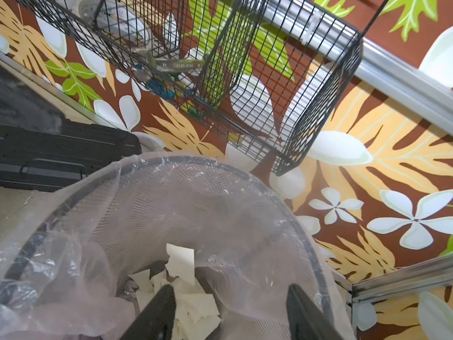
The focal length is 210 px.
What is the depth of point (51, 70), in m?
0.551
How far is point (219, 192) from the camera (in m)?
0.244
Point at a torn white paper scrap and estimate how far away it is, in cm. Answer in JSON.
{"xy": [181, 261], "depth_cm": 31.9}
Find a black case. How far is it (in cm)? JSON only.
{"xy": [22, 159], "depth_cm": 35.8}
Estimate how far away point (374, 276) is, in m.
0.499
